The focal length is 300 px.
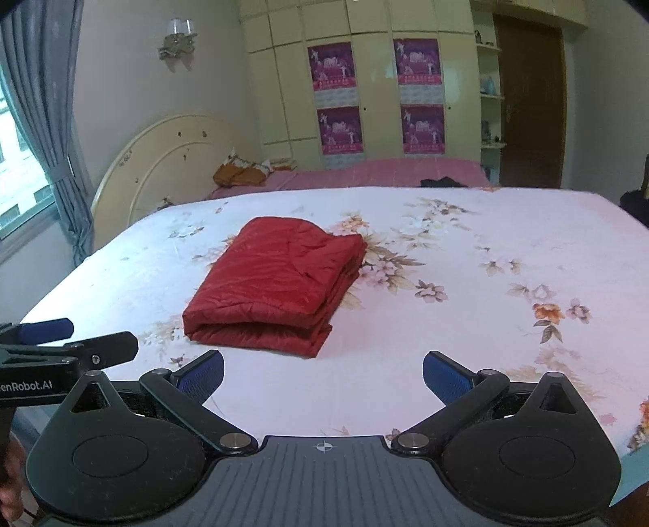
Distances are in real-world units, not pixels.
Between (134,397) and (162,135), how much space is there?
1.822 m

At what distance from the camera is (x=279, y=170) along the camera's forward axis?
7.525 feet

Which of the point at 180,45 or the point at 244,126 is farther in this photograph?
the point at 244,126

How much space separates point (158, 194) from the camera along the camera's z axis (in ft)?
4.761

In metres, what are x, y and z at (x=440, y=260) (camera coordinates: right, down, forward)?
(0.218, -0.036, 0.562)

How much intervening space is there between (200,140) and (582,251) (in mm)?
2076

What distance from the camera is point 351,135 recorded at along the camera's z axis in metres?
2.508

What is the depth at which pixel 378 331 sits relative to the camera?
1.411 feet

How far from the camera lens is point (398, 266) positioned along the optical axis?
1.842ft

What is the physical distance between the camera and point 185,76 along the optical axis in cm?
151.4

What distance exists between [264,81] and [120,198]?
5.943 feet

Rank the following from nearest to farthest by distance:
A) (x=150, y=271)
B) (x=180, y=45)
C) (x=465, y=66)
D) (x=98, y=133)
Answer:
(x=150, y=271) → (x=98, y=133) → (x=180, y=45) → (x=465, y=66)

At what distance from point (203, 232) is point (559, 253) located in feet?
2.988

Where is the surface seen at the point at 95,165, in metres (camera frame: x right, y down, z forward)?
(-1.089, -0.532, 1.036)

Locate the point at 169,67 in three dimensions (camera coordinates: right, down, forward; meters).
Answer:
(-0.990, -1.321, 1.361)

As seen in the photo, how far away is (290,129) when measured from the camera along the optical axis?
2545 millimetres

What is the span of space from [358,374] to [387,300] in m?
0.153

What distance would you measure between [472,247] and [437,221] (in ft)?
0.450

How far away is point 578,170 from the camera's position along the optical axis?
2.261 meters

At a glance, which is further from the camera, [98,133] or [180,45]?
[180,45]

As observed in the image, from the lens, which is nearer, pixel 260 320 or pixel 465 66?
pixel 260 320

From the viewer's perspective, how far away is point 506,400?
77mm

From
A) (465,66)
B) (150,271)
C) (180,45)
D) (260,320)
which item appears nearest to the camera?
(260,320)
